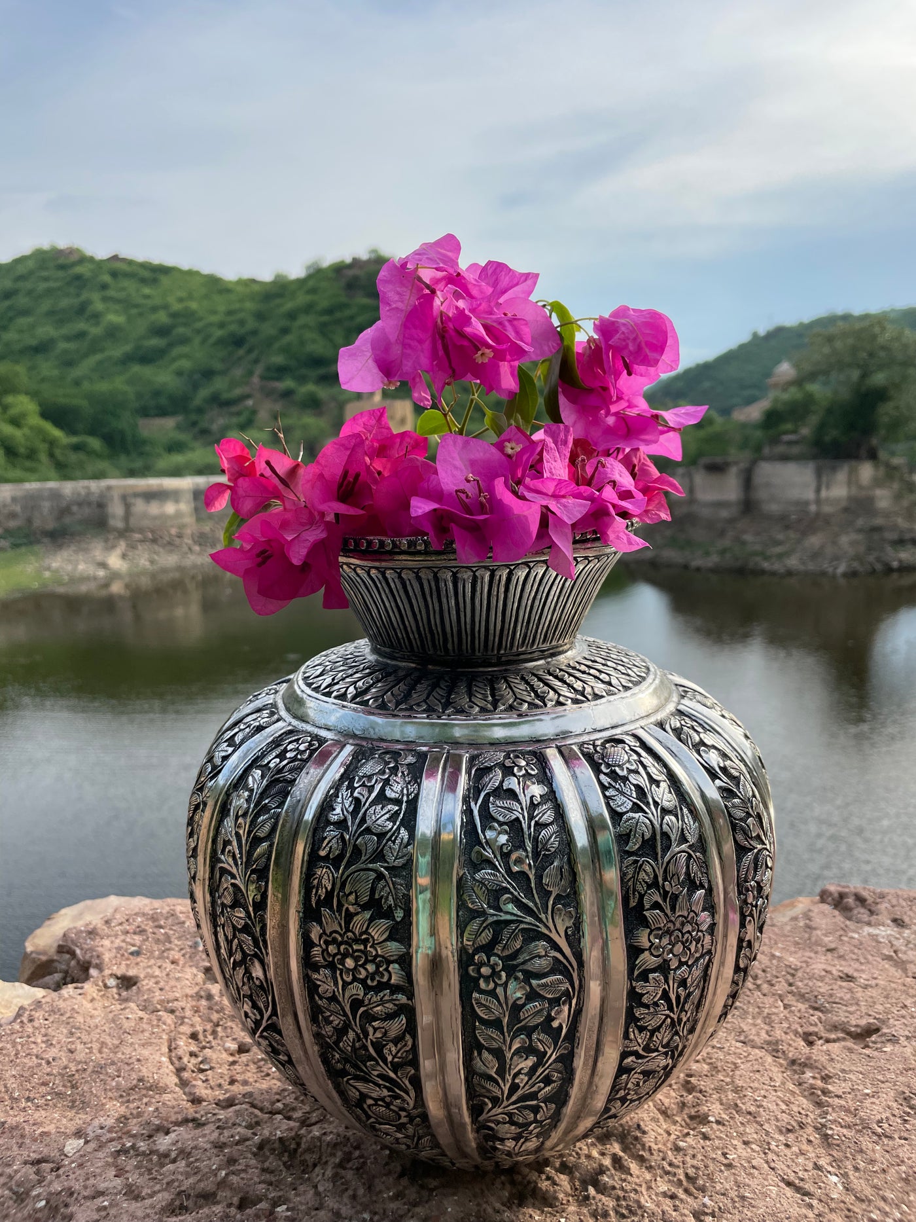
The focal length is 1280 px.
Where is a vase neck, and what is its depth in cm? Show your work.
Location: (470, 604)
Edges: (351, 604), (590, 604)
Span in the image = 590 − 351 = 239 px
Real span ≈ 10.9 cm
Depth = focal length × real span ÷ span in the image = 1280 × 10.9 ÷ 239 = 58.4 cm
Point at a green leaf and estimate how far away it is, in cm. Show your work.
Location: (561, 362)
Edges: (556, 423), (562, 302)
Span in the image = √((562 − 556)² + (423 − 302)²) = 121 px
Real span ≈ 5.2 cm
Depth = focal length × real span ÷ span in the image = 1280 × 5.2 ÷ 121 = 55.0 cm
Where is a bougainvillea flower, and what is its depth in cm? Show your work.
Location: (449, 326)
Edges: (342, 349), (542, 309)
Span in the image = √((542 − 342)² + (349 − 309)²) = 204 px
Real span ≈ 8.6 cm
Depth = focal length × real span ÷ span in the image = 1280 × 8.6 ÷ 204 = 54.0 cm
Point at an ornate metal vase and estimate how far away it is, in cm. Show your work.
Location: (481, 862)
Edges: (428, 544), (515, 1160)
Span in the image = √((515 − 428)² + (1160 − 544)²) = 622 px
Real span ≈ 27.3 cm
Depth = focal length × real span ÷ span in the image = 1280 × 27.3 ÷ 622 = 56.2 cm
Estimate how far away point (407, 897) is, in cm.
53.5
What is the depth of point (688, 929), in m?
0.560
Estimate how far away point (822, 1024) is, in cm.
82.9
